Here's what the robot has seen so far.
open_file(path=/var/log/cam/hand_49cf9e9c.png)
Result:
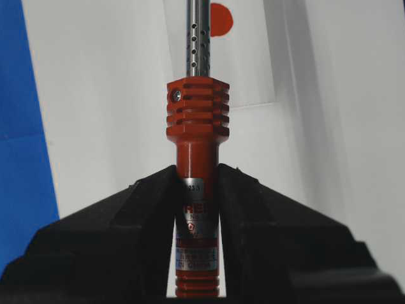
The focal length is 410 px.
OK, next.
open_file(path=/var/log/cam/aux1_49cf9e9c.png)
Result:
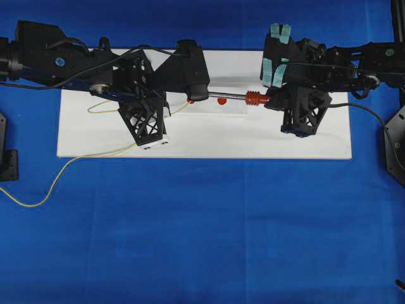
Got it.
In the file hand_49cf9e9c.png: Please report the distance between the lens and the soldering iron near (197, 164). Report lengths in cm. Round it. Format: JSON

{"estimate_cm": 15}

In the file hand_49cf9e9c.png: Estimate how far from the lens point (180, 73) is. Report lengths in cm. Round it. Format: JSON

{"estimate_cm": 23}

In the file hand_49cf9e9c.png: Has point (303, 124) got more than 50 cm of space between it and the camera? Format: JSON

{"estimate": false}

